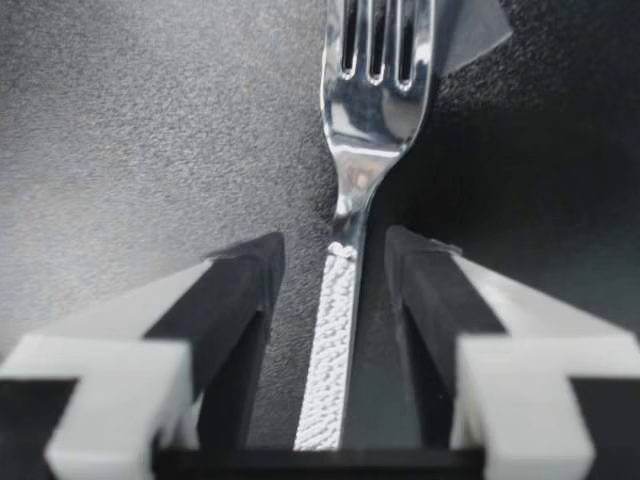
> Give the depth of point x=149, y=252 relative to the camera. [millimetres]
Looks like 184mm.
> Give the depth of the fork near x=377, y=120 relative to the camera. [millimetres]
Looks like 136mm.
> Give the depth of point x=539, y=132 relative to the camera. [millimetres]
Looks like 139mm.
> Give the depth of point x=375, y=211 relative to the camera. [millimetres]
Looks like 153mm.
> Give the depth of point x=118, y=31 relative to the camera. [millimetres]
Looks like 157mm.
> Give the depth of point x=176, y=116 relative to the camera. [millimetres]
Looks like 162mm.
